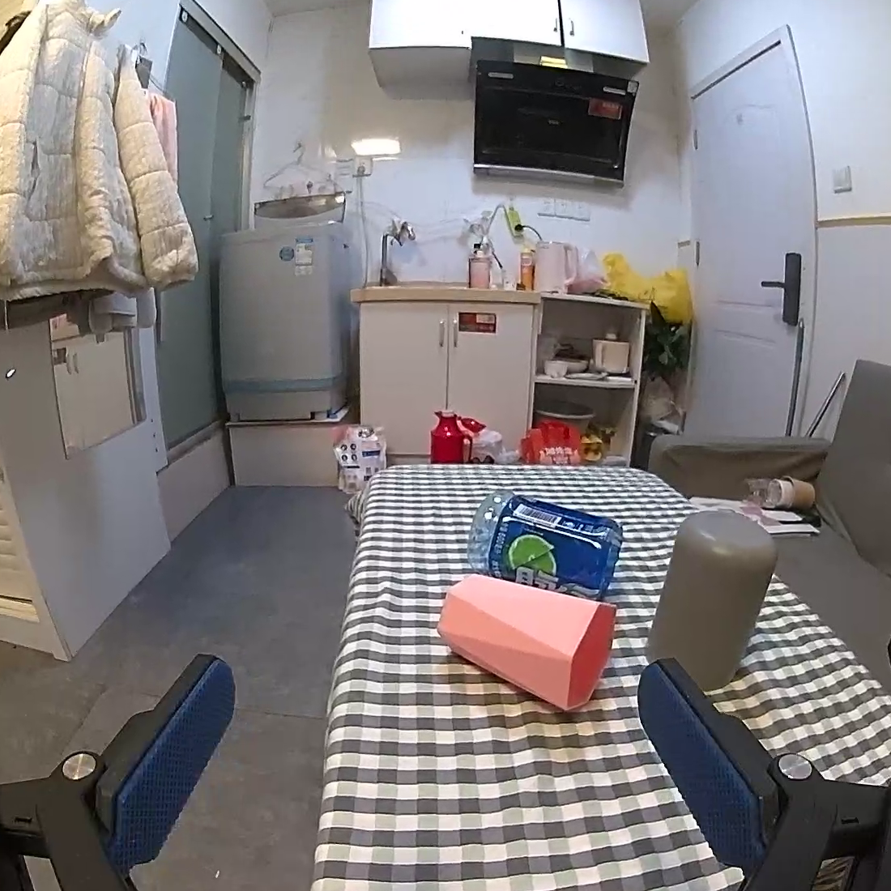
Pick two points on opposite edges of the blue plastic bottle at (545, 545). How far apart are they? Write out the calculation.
Real span: about 11.4 cm
Opposite edges: (471, 527), (616, 563)
Span in pixels = sqrt((616 - 471)^2 + (563 - 527)^2) = 149 px
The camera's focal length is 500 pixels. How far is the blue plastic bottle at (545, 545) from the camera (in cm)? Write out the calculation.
Depth = focal length * real span / span in pixels = 500 * 11.4 / 149 = 38.3 cm
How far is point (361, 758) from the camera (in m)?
0.24
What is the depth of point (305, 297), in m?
1.75
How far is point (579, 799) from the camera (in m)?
0.21
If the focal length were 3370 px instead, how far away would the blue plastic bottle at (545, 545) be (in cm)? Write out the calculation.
Depth = focal length * real span / span in pixels = 3370 * 11.4 / 149 = 257.8 cm
